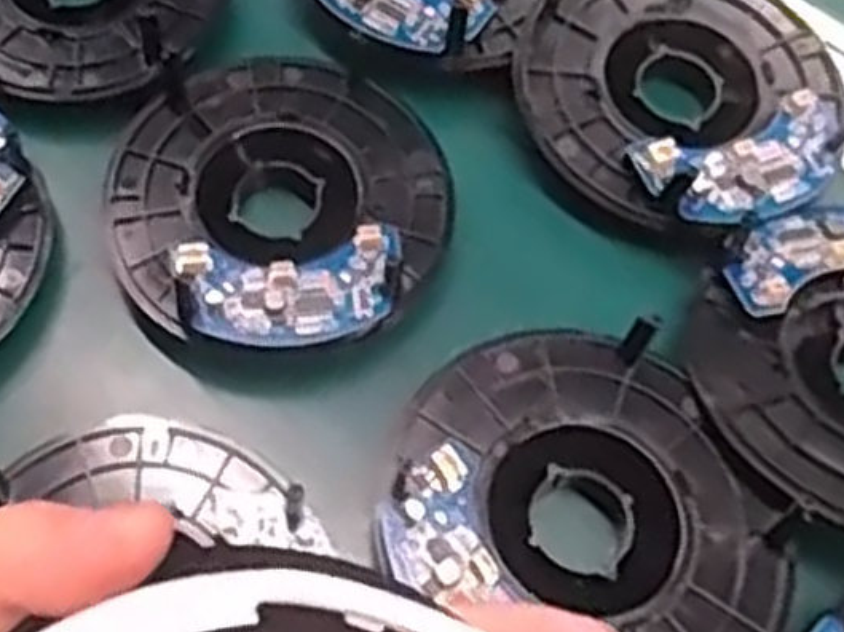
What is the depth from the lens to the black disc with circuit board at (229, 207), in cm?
36.6
